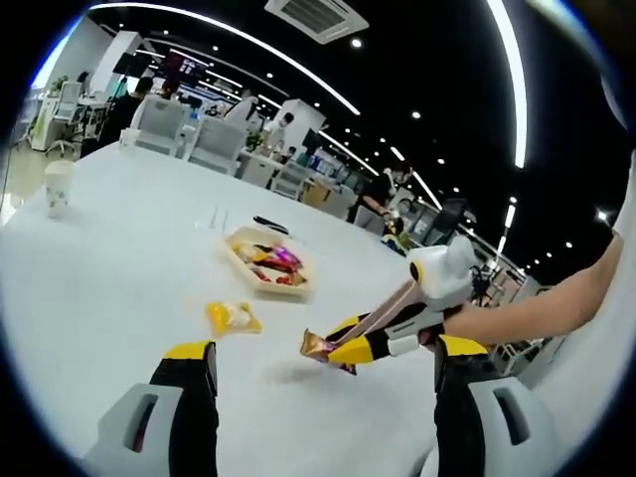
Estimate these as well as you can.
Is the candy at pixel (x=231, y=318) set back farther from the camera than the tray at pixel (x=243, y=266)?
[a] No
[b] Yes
a
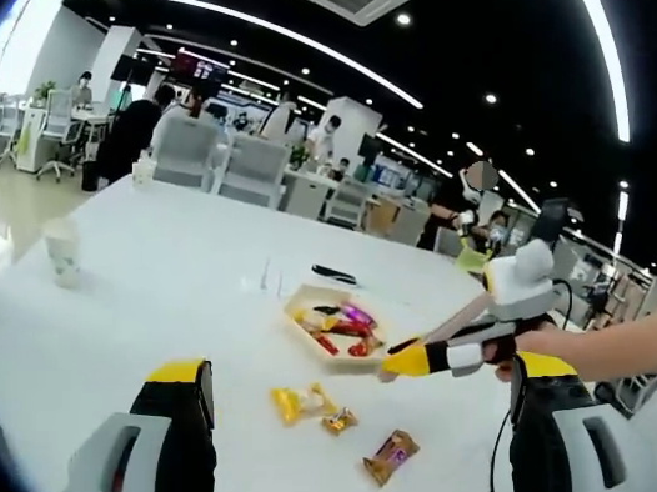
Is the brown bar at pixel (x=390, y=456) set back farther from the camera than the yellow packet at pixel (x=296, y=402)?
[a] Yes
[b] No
b
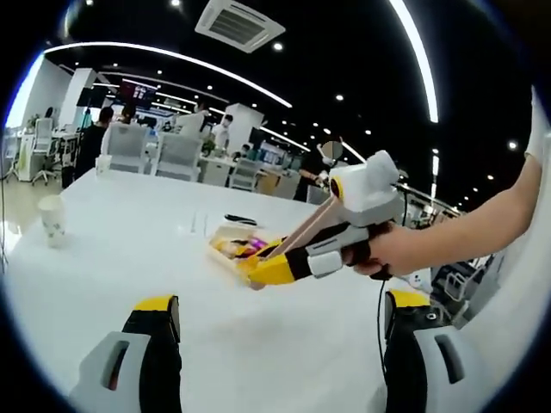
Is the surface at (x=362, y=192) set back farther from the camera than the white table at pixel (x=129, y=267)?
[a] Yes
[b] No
b
